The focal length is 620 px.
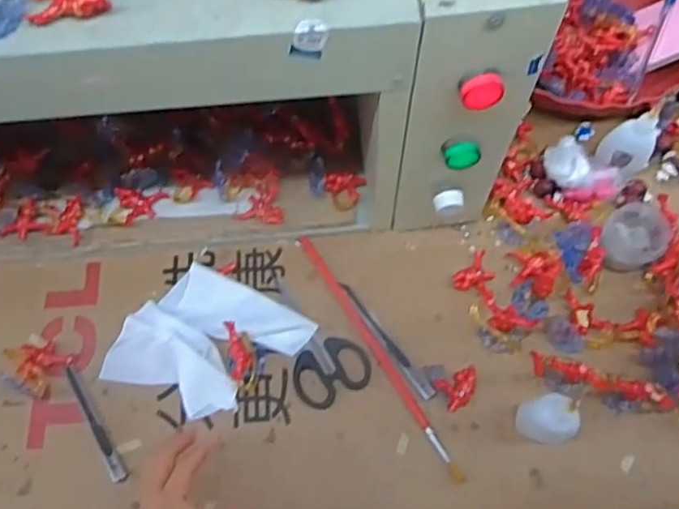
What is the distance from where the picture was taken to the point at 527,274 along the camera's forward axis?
58.5 cm

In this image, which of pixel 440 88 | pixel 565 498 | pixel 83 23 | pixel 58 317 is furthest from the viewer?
pixel 58 317

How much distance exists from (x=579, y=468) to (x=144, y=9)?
0.48m

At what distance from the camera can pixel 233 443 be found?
1.762 ft

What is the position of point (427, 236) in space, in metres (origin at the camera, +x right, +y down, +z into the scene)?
(0.088, -0.018, 0.616)

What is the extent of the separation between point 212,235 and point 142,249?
0.07 meters

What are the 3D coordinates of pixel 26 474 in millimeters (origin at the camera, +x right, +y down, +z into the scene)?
(-272, 192, 533)

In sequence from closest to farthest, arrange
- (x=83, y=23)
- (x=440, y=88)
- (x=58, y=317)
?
(x=83, y=23), (x=440, y=88), (x=58, y=317)

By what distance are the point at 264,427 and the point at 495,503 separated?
206 millimetres

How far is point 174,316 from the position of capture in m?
0.58

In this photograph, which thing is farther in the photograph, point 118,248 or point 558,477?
point 118,248

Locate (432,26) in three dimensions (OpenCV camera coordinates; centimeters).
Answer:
(5.5, -13.4, 36.5)

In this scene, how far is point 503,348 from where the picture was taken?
0.56 metres

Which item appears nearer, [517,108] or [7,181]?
[517,108]

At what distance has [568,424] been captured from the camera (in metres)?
0.49

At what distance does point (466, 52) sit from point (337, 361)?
0.971 feet

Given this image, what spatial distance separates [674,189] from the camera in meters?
0.64

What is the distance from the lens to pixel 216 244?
0.61 meters

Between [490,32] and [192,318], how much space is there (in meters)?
0.37

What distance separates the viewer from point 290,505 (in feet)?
1.69

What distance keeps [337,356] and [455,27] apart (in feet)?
1.02

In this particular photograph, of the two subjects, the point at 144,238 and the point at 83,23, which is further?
the point at 144,238

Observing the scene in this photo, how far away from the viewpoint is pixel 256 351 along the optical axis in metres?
0.57
